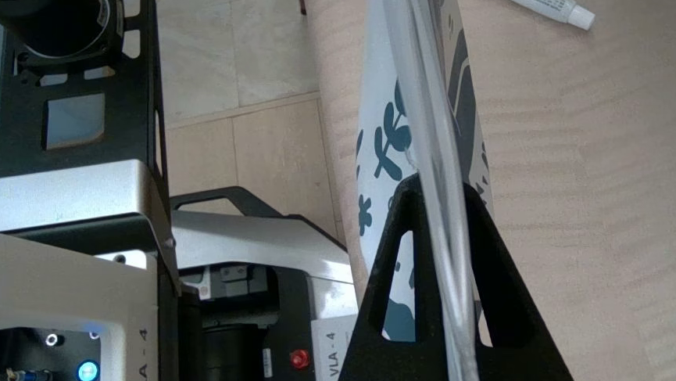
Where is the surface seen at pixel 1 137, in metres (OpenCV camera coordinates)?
(-0.326, -0.051, 0.532)

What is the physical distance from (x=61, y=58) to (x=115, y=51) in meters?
0.052

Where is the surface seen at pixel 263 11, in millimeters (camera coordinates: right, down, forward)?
(-199, -501, 1456)

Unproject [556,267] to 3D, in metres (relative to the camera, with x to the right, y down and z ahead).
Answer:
(0.109, 0.038, 0.237)

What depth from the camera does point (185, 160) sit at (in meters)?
1.338

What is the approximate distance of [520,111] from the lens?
0.269 meters

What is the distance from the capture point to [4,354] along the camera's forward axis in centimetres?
46.3

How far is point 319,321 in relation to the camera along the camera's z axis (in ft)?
2.639

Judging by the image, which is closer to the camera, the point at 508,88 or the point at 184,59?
the point at 508,88

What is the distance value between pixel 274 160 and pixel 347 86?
3.204 feet

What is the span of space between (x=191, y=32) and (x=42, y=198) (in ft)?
3.629

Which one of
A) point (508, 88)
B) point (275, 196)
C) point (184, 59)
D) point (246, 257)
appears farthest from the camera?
point (184, 59)

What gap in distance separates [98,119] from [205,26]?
103.5 cm

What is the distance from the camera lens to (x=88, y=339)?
0.471 meters

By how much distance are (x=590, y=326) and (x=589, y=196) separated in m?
0.066

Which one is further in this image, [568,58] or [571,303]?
[568,58]

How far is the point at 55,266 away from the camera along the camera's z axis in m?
0.343

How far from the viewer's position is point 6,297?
30.0cm

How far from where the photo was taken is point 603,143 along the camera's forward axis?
255mm

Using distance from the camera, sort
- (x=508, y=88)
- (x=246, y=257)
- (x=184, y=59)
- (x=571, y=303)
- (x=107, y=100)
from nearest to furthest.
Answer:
(x=571, y=303) < (x=508, y=88) < (x=107, y=100) < (x=246, y=257) < (x=184, y=59)

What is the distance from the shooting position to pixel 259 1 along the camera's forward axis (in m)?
1.475

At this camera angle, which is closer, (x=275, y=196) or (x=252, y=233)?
(x=252, y=233)
